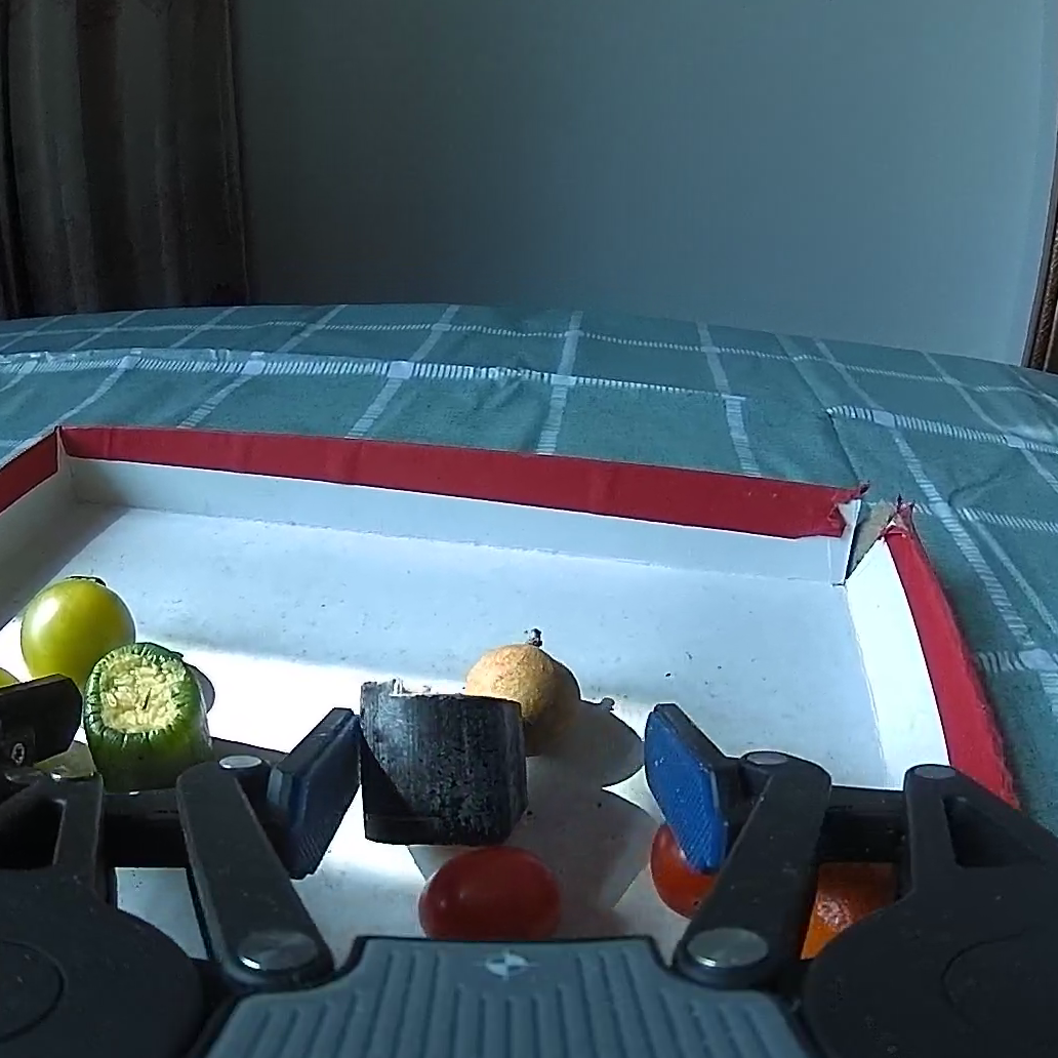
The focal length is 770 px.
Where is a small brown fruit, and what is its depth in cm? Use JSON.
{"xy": [526, 674], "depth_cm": 17.9}
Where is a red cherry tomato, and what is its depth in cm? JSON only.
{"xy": [487, 891], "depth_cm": 12.5}
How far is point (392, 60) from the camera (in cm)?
96.7
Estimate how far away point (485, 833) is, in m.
0.127
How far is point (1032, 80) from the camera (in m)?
0.641
